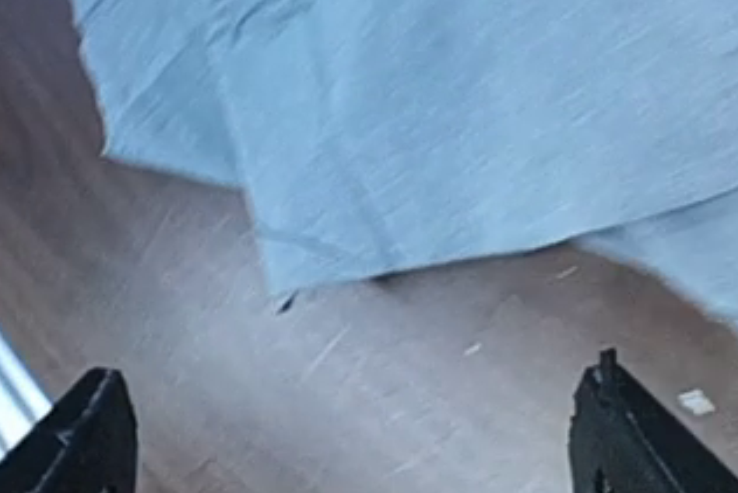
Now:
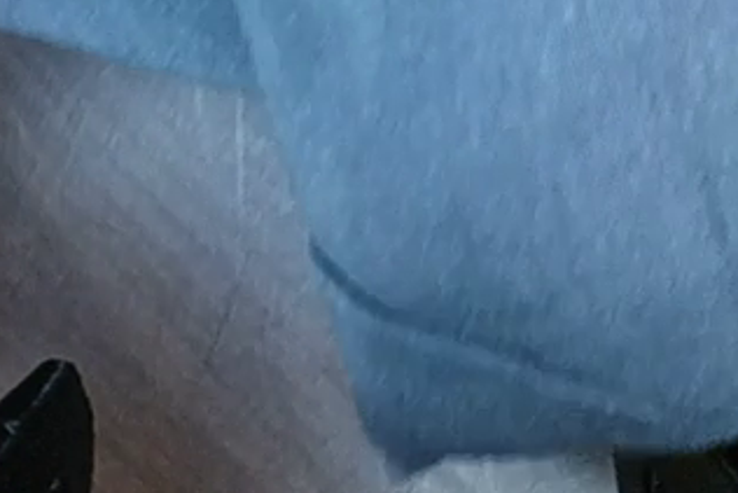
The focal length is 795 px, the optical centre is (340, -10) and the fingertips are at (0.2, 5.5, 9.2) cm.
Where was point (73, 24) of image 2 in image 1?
[169, 159]
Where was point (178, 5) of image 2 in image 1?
[216, 149]
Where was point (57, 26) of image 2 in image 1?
[161, 161]
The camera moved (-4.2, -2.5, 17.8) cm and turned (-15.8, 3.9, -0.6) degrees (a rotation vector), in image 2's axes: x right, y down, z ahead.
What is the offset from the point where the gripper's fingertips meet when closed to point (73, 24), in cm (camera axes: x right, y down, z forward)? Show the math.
Same point in image 1: (169, 159)
Lens distortion: too large to triangulate
Depth by eye ≈ 14.2 cm
Right of the camera ≈ -5.0 cm
Down from the camera ≈ 0.6 cm
From the fingertips = (right, down, depth) − fingertips = (-5.0, 0.6, 14.2) − (0.2, 5.5, 9.2) = (-5.2, -4.9, 5.0) cm
Between the fingers? no
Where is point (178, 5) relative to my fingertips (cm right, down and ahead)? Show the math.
Same point in image 1: (216, 149)
Lens distortion: too large to triangulate
Depth by eye ≈ 13.3 cm
Right of the camera = (x − centre x) × depth / focal length = (178 − 340) × 13.3 / 795 = -2.7 cm
Down from the camera = (y − centre y) × depth / focal length = (5 − (-10)) × 13.3 / 795 = 0.3 cm
From the fingertips = (right, down, depth) − fingertips = (-2.7, 0.3, 13.3) − (0.2, 5.5, 9.2) = (-2.9, -5.2, 4.1) cm
Between the fingers? no
